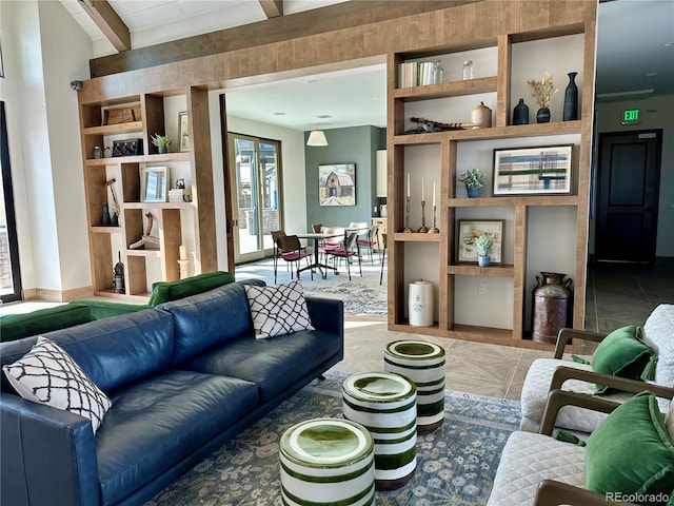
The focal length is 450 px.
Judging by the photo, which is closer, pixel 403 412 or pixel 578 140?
pixel 403 412

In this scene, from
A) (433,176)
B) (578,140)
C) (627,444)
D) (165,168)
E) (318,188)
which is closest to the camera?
(627,444)

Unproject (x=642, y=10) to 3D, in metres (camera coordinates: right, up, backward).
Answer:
(2.93, 2.33, -4.29)

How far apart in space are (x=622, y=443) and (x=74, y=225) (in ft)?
21.4

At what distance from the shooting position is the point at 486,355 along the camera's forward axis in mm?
3736

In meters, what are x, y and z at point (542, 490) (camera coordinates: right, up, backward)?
(0.55, -0.63, -1.19)

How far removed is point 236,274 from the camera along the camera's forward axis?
7.90m

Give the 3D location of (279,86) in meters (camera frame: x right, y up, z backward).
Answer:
(-0.83, 2.40, -6.48)

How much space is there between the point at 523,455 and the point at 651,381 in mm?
816

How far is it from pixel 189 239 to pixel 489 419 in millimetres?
4383

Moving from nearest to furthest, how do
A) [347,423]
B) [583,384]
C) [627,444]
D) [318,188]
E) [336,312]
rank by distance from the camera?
[627,444]
[347,423]
[583,384]
[336,312]
[318,188]

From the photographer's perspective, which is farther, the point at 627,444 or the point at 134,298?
the point at 134,298

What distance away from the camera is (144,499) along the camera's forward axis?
1697 millimetres

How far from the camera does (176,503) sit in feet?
6.44

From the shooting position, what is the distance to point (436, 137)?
4.02m

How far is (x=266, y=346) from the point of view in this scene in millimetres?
2738

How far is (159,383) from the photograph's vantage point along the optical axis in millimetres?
2258

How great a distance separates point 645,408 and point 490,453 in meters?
1.08

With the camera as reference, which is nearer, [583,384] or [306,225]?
[583,384]

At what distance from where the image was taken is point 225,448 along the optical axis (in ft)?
7.82

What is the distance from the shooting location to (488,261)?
4004 millimetres

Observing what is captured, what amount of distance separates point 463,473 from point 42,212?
6054mm

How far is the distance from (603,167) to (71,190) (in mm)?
8790
